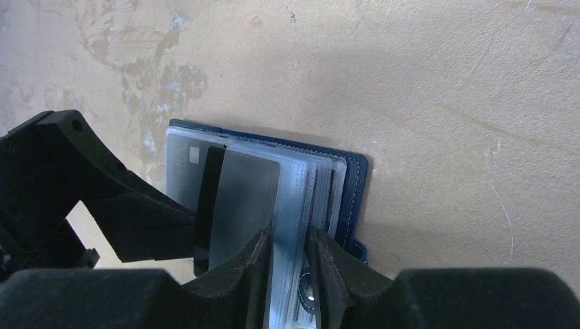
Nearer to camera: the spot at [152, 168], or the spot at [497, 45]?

the spot at [497, 45]

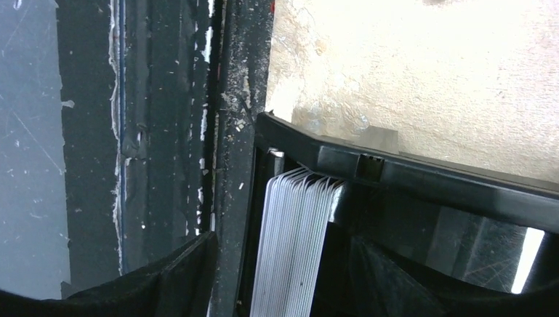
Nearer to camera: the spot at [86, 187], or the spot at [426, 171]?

the spot at [426, 171]

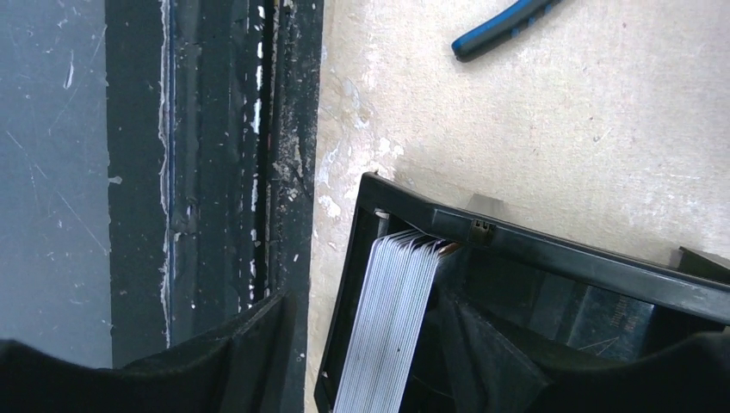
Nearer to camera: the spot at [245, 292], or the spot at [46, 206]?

the spot at [245, 292]

